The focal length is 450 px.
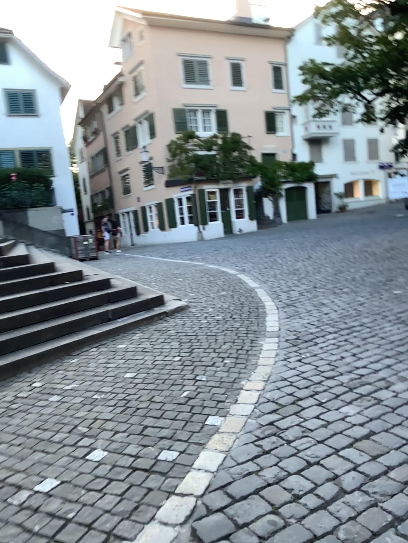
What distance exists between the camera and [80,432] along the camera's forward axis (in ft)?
9.52

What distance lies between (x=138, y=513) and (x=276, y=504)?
632mm

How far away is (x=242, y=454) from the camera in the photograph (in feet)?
8.20

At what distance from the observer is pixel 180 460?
2496mm

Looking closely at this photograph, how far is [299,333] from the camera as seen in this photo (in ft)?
15.2

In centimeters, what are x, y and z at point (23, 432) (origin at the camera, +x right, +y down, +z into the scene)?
(-119, 111, 298)

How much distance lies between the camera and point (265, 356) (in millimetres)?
4059

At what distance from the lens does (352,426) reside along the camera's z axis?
2609 mm

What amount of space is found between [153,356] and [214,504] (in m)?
2.30

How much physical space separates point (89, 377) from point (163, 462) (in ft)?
5.23

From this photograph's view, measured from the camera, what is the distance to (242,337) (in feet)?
15.4

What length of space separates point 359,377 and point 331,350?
0.70 metres

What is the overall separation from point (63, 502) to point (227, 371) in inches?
72.6

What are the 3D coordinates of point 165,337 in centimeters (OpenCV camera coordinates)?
(-41, 78, 490)

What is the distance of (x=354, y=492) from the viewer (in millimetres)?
2037

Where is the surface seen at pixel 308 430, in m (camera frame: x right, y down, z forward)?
(0.62, 0.97, 2.64)

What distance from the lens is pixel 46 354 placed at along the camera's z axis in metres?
4.59
